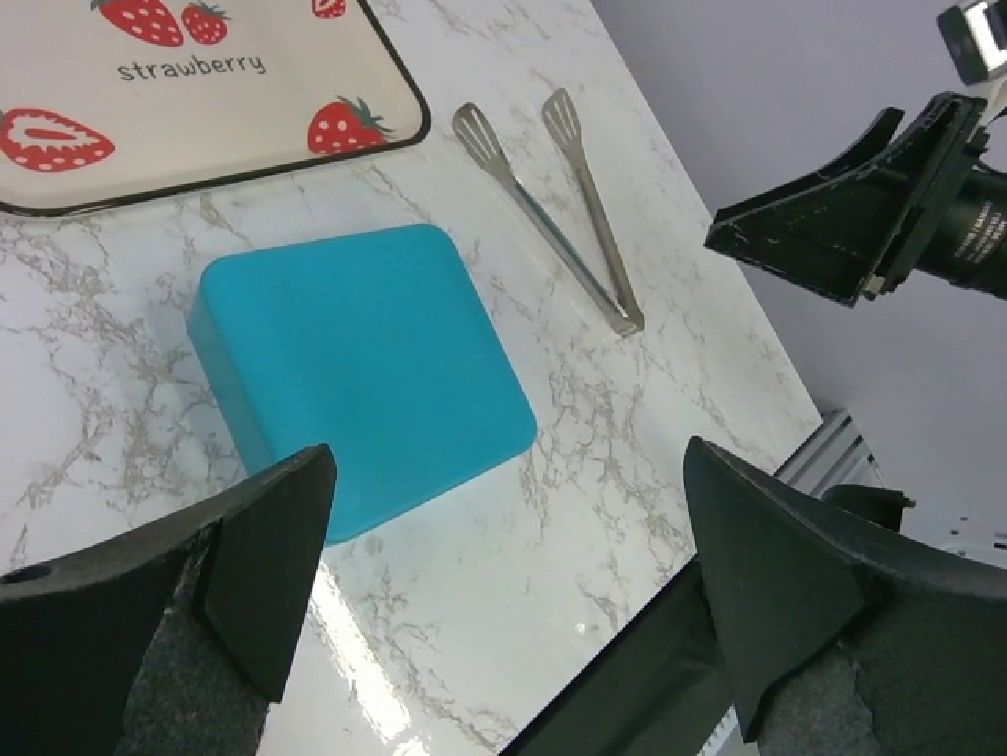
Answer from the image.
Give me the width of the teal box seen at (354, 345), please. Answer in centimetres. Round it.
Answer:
19 centimetres
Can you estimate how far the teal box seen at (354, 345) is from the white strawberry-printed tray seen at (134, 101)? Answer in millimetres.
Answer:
243 millimetres
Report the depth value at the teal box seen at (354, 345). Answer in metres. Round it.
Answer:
0.39 metres
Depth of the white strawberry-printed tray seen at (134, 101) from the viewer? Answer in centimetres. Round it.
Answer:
43 centimetres
